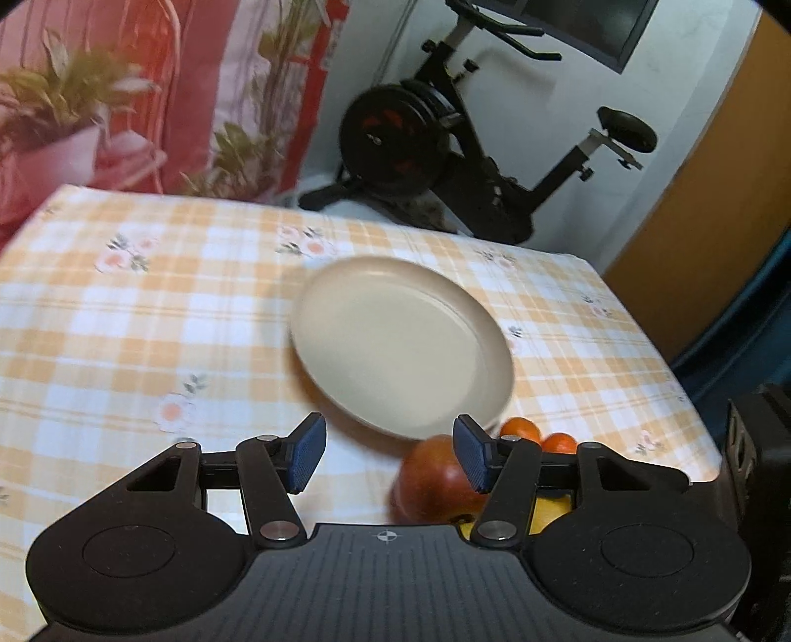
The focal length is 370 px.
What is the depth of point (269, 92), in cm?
64.7
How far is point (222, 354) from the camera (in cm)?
25.9
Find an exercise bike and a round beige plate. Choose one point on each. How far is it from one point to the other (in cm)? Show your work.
Exercise bike: at (396, 130), depth ≈ 120.6 cm
Round beige plate: at (394, 341), depth ≈ 32.2 cm
Gap across the image ≈ 75.1 cm
Depth gap = 120.6 - 32.2 = 88.4 cm
Straight-line distance = sqrt(gap across the image^2 + depth gap^2) = sqrt(75.1^2 + 88.4^2) = 116.0 cm
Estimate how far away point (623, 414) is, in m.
0.366
